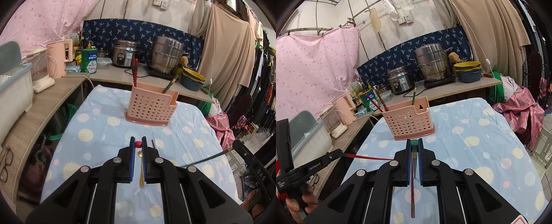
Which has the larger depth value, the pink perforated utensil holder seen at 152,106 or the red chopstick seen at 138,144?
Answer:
the pink perforated utensil holder
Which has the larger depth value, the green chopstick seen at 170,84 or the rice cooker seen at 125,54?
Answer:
the rice cooker
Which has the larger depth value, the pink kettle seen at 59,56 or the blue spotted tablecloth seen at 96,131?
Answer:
the pink kettle
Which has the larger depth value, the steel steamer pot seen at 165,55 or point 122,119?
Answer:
the steel steamer pot seen at 165,55
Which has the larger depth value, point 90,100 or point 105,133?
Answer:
point 90,100
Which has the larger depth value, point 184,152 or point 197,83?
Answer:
point 197,83
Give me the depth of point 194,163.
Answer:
30.9 cm
